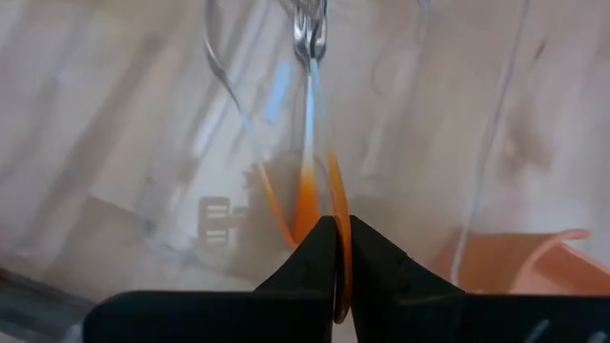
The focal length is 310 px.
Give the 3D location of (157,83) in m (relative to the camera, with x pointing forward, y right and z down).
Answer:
(0.191, -0.094, -0.057)

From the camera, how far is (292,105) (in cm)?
20.1

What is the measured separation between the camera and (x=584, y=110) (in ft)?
0.763

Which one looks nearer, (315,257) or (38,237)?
(315,257)

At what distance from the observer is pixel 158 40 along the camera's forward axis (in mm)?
192

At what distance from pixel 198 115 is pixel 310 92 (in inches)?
2.87

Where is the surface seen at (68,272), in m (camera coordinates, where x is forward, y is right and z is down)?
(0.184, -0.144, 0.059)

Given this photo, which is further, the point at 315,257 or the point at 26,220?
the point at 26,220

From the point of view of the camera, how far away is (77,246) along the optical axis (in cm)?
18.5

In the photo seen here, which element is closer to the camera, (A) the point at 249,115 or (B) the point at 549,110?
(A) the point at 249,115

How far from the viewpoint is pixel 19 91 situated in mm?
181

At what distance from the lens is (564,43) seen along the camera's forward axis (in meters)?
0.231

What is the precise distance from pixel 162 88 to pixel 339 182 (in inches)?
5.02

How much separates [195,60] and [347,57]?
0.324 feet

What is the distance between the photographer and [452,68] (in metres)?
0.218

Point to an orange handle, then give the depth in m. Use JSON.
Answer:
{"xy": [307, 202], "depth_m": 0.201}

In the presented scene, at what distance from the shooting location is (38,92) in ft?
0.597

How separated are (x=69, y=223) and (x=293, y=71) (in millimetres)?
166
